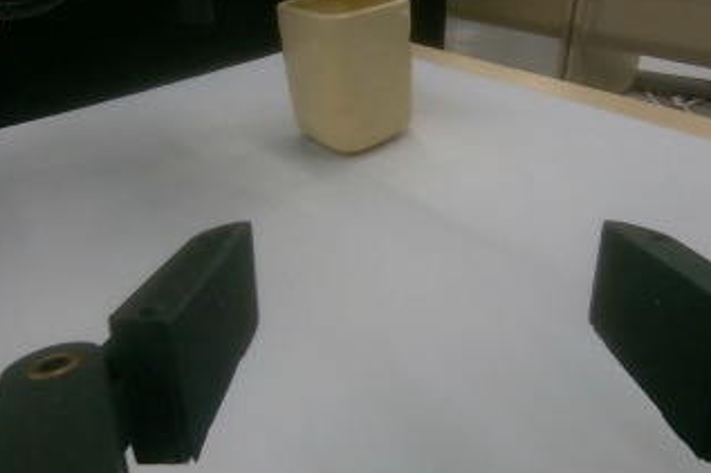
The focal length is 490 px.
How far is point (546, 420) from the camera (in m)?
0.203
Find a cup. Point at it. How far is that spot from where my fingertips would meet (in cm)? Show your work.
Where the fingertips would meet: pixel (419, 245), depth ≈ 11.2 cm
Cup: pixel (346, 30), depth ≈ 33.9 cm
Ahead = object depth − fingertip depth = 33.9 − 11.2 = 22.7 cm
Right of the fingertips ≈ -3.3 cm
Down from the fingertips ≈ -13.7 cm
Total distance = √(ahead² + right² + down²) = √(22.7² + (-3.3)² + (-13.7)²) = 26.7 cm
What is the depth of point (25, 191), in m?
0.379
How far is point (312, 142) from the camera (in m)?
0.422
